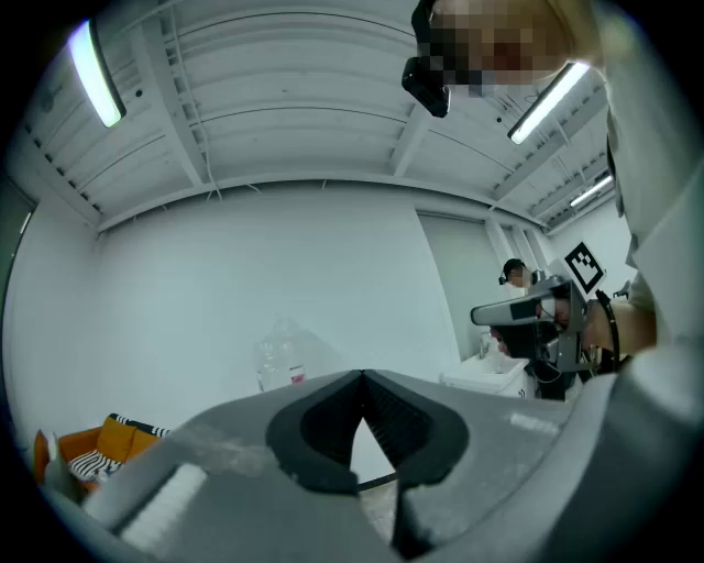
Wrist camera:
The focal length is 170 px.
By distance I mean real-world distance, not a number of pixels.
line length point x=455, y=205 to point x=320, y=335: 2.41 m
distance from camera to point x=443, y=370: 1.27 m
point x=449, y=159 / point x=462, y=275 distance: 1.43 m
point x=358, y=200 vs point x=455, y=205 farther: point x=455, y=205
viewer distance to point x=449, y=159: 1.56 m
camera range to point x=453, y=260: 1.90 m
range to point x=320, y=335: 1.14 m
